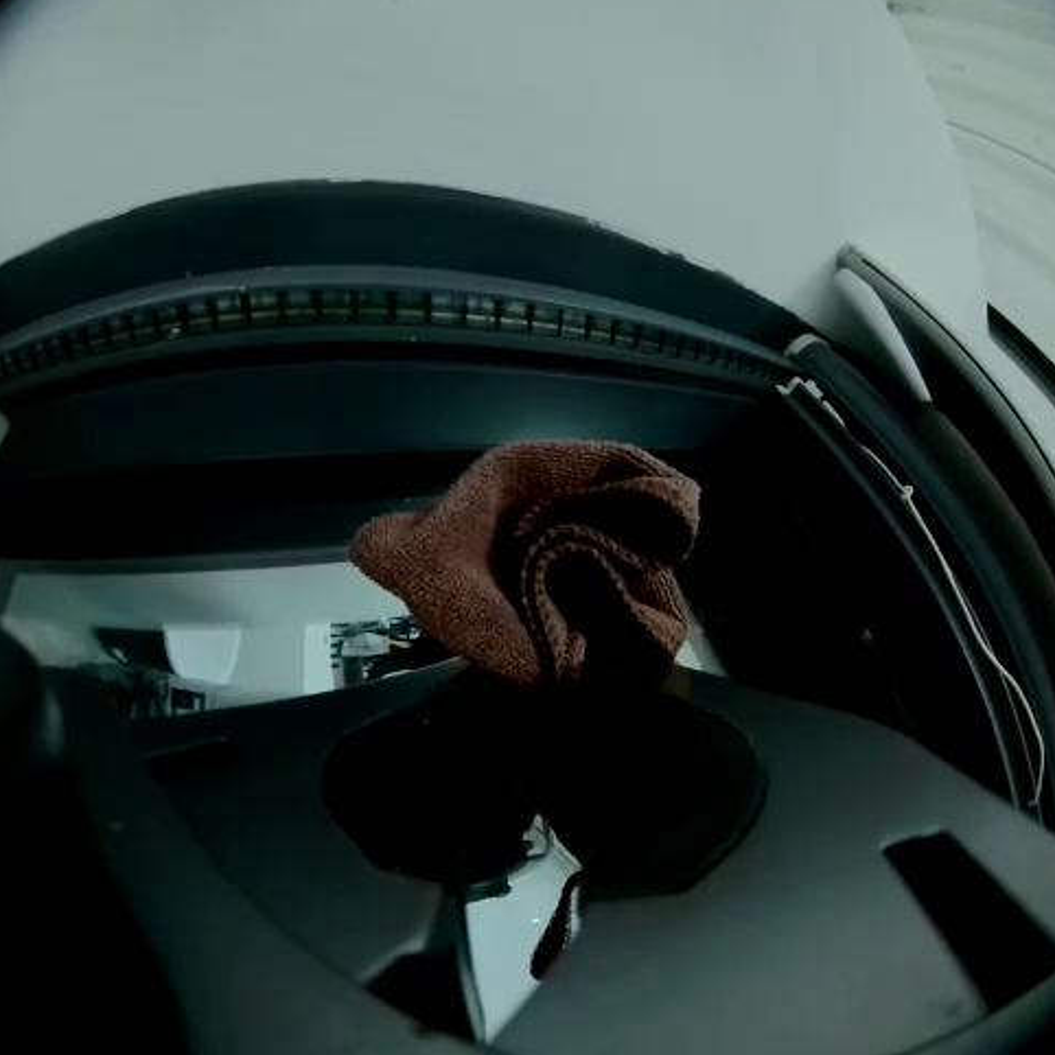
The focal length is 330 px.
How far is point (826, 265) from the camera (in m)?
0.185
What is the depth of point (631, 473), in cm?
9.6
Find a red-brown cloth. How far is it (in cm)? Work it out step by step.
Pixel: (541, 561)
Edges: (525, 443), (525, 688)
Size in the image = 688 - 443 = 245 px
Real size ~ 6.9 cm
Depth = focal length * real size / size in the image = 330 * 6.9 / 245 = 9.3 cm
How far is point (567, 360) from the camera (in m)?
0.159
